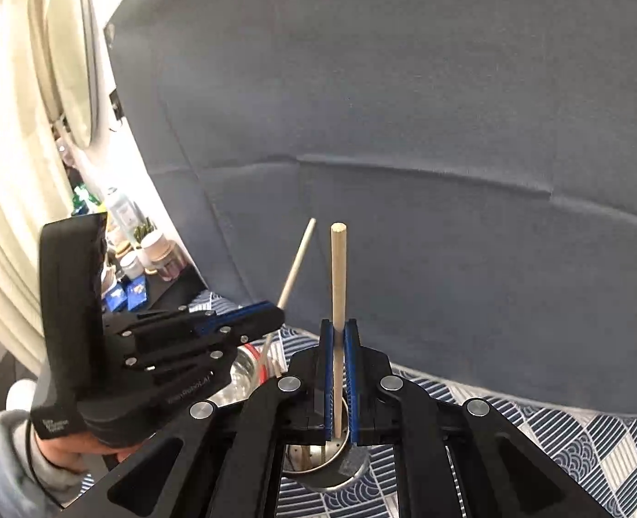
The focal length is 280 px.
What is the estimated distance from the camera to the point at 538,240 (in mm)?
164

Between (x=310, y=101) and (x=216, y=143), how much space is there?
14.4 centimetres

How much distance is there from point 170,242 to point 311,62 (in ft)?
1.75

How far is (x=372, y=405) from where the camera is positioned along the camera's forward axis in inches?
2.80

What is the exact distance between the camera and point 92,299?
96 millimetres

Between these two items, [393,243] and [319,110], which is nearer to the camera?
[319,110]

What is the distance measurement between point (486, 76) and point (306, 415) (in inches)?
7.54

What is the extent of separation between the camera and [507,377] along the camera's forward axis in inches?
11.02

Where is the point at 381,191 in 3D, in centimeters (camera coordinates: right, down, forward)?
(5.0, -5.5, 22.1)

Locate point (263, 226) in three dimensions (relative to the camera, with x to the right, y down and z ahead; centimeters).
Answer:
(-6.8, -4.0, 34.3)

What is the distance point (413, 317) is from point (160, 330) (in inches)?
10.04

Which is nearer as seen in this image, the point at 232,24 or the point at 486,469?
the point at 486,469

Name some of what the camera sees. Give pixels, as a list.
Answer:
- round wooden chopstick (338, 275)

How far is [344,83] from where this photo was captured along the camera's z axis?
17.6 cm

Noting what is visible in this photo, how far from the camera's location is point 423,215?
0.698ft

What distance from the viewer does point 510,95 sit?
0.391ft

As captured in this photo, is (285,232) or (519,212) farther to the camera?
(285,232)

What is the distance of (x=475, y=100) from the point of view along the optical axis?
13.5cm
